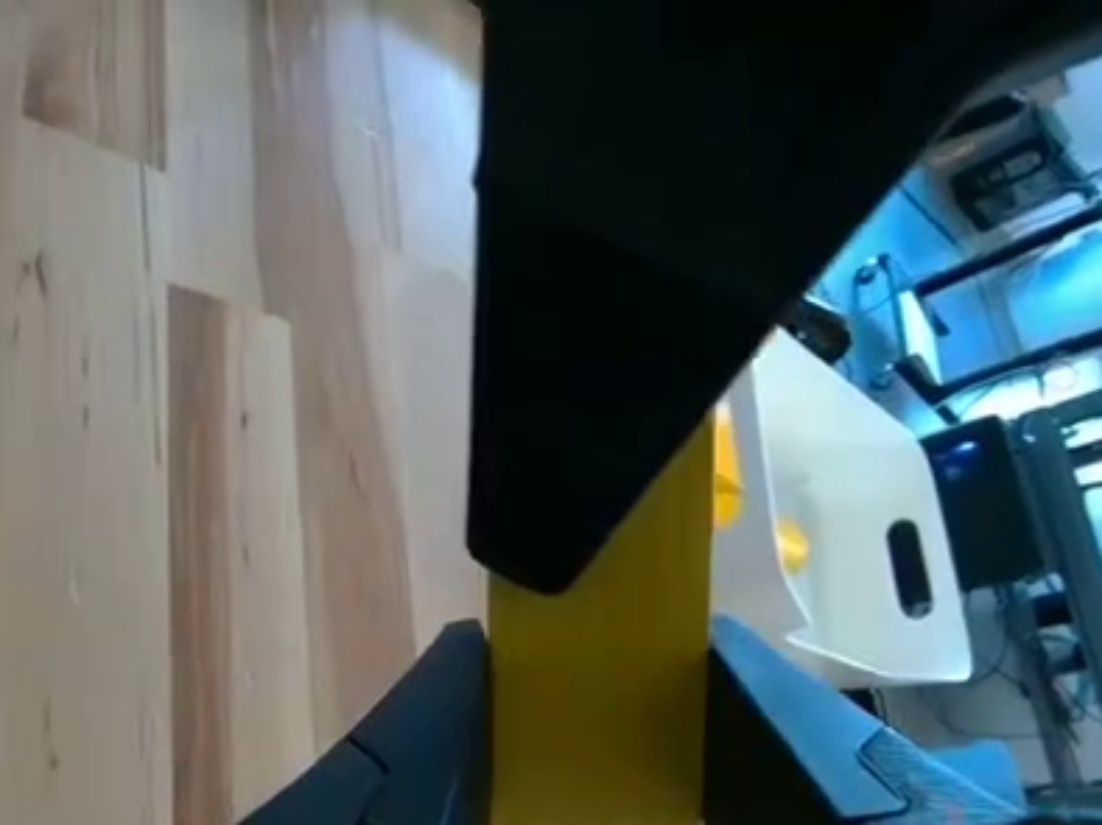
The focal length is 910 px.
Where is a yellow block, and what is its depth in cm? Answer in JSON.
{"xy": [602, 647], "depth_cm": 9.2}
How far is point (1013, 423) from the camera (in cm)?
260.5
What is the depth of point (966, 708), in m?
3.045
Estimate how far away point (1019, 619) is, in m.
2.904
